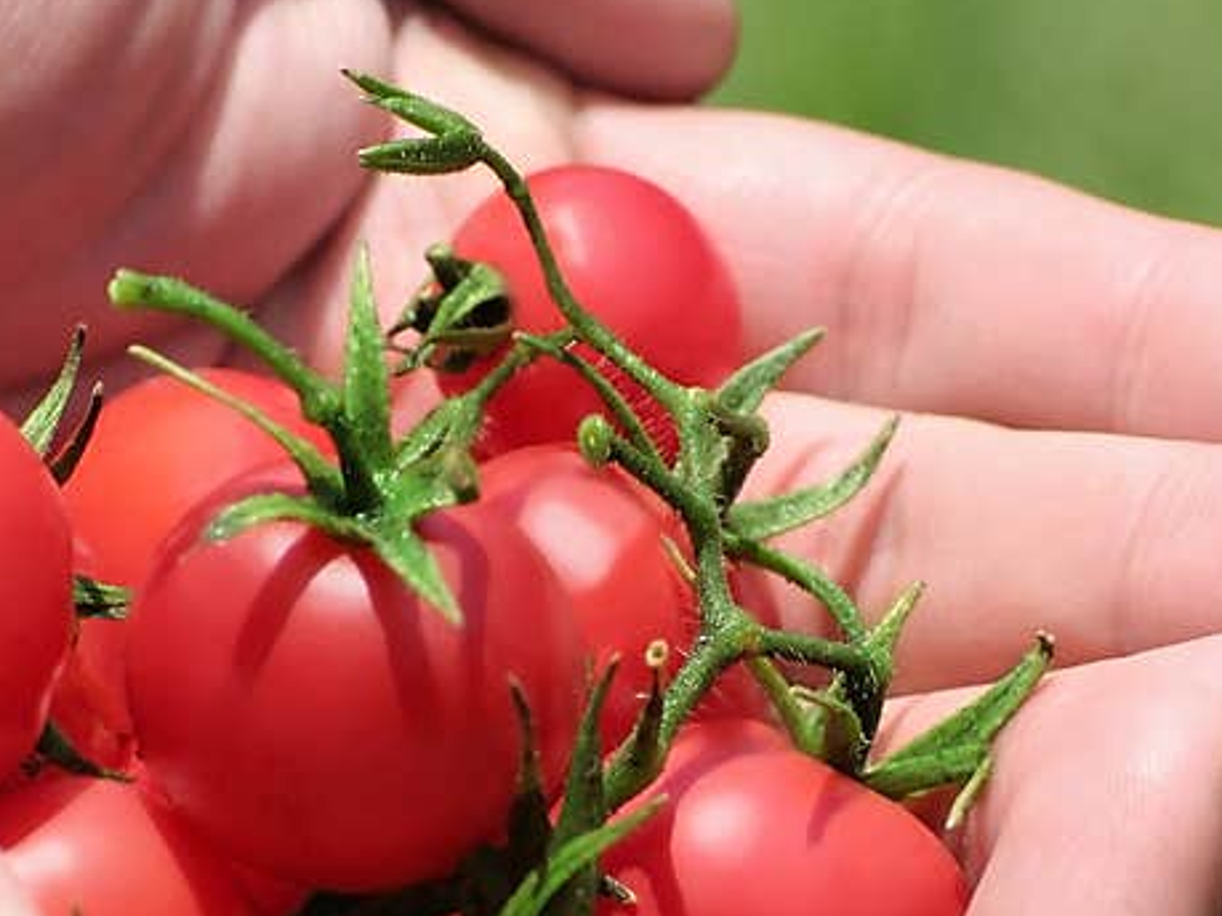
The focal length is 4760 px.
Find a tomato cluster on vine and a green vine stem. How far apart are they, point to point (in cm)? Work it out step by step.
Tomato cluster on vine: at (358, 653), depth ≈ 29.0 cm
Green vine stem: at (706, 504), depth ≈ 32.6 cm
Difference in the image plane ≈ 2.5 cm
Depth difference = 32.6 - 29.0 = 3.6 cm
Straight-line distance = √(difference in the image plane² + depth difference²) = √(2.5² + 3.6²) = 4.4 cm
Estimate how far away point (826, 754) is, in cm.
32.4
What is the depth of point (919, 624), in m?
0.361
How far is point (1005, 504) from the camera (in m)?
0.358
